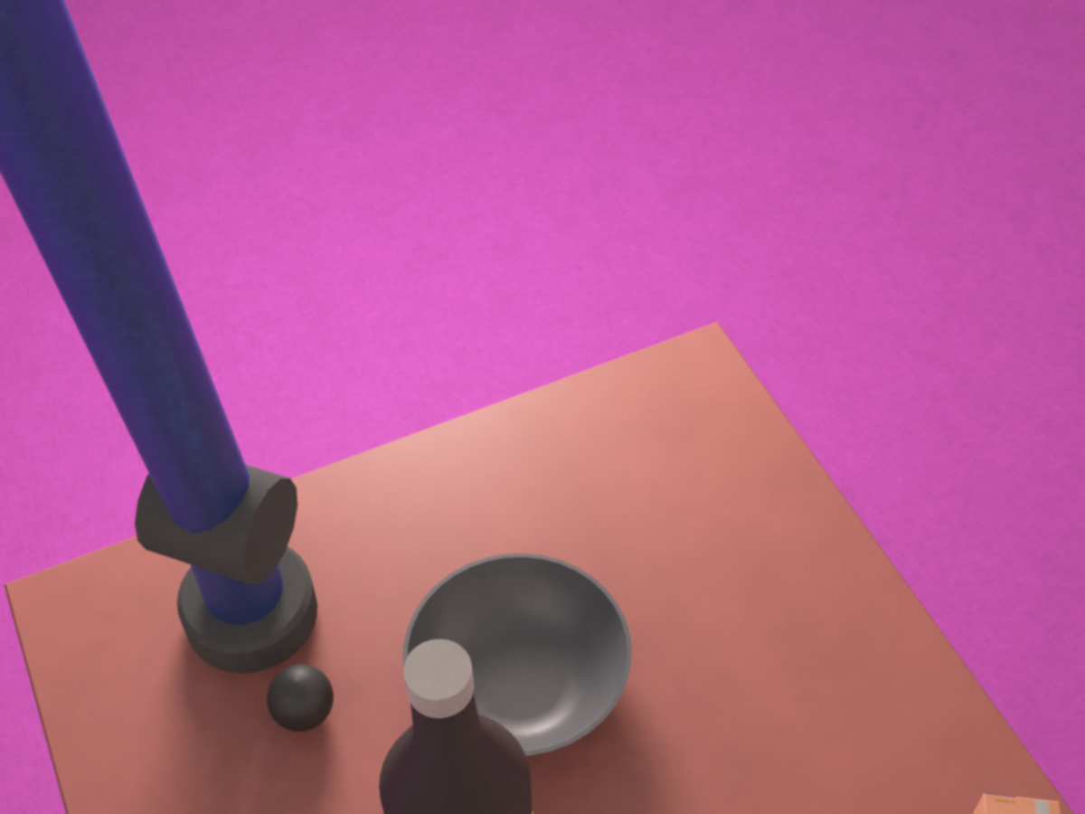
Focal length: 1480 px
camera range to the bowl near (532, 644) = 100 centimeters
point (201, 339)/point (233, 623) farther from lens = point (201, 339)
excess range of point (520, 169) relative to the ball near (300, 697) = 146 centimeters
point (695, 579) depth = 103 centimeters
